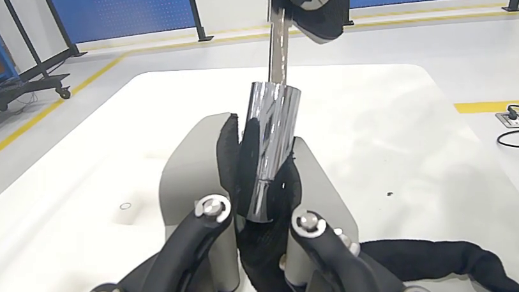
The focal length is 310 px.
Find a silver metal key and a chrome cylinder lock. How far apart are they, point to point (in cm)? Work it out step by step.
Silver metal key: at (279, 43), depth ≈ 11.9 cm
Chrome cylinder lock: at (269, 140), depth ≈ 11.3 cm
Difference in the image plane ≈ 3.8 cm
Depth difference = 11.9 − 11.3 = 0.6 cm
Straight-line distance = √(difference in the image plane² + depth difference²) = √(3.8² + 0.6²) = 3.8 cm
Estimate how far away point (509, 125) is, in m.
1.316
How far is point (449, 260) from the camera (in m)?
0.229
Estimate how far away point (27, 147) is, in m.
1.784
